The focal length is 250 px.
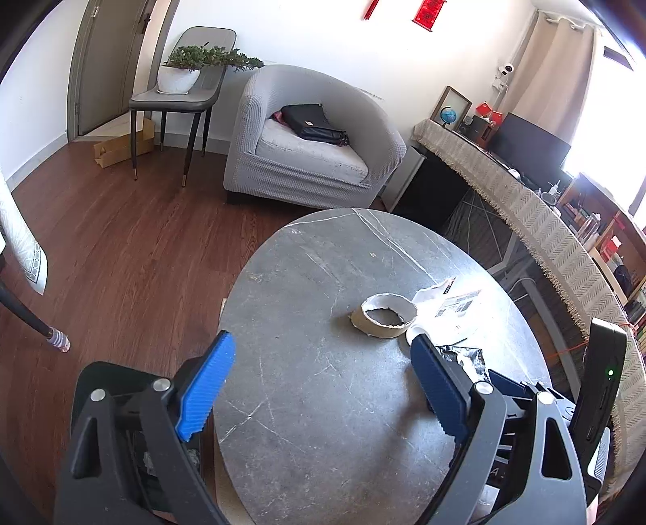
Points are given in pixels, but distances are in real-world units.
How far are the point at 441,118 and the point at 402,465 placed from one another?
1774mm

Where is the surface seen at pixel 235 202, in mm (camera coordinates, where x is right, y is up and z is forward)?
(-403, 309, 1100)

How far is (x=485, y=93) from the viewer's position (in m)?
1.145

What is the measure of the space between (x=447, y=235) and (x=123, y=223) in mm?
1946

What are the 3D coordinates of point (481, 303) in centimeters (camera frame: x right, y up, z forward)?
(23.6, -5.2, 30.7)

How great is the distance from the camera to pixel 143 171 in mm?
1017

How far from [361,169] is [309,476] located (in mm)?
1053

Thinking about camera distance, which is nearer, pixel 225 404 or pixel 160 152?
pixel 225 404

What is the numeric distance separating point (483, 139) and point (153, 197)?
2005mm

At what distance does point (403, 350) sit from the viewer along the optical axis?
7.78 inches

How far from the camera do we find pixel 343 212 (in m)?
0.319

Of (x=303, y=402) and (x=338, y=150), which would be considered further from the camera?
(x=338, y=150)

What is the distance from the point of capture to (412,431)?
0.480 ft

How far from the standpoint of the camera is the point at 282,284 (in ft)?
0.658

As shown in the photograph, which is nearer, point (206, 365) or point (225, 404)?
point (206, 365)

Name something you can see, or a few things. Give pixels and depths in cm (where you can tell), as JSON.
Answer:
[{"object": "dark bin", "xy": [108, 378]}, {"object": "grey armchair", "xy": [311, 141], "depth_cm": 98.7}, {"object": "tape ring", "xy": [385, 315]}, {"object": "long cloth-covered desk", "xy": [525, 210], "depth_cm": 71.9}, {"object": "potted plant", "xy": [181, 76], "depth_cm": 73.9}]

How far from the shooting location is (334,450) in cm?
12.3

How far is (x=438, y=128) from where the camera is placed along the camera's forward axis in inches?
48.57
